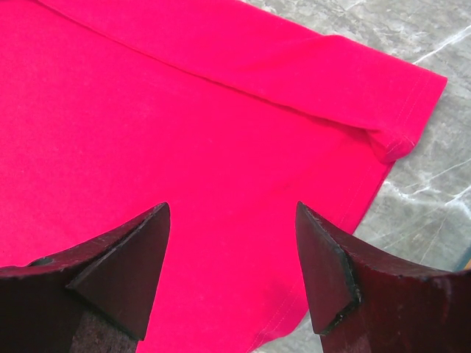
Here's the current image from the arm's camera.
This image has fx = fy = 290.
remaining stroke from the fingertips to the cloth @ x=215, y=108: 14.2 centimetres.
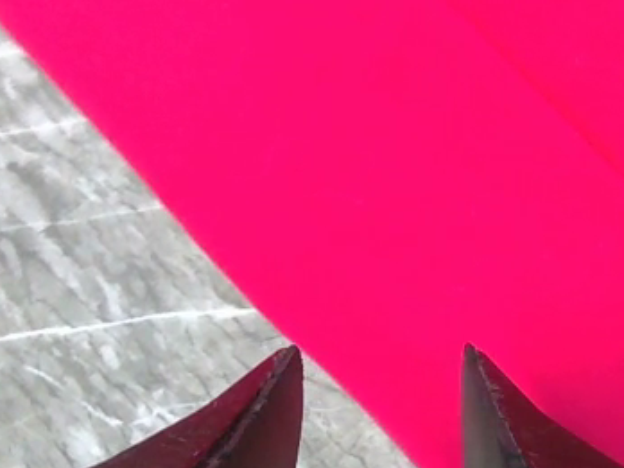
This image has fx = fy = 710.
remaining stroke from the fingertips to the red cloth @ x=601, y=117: 8.9 centimetres.
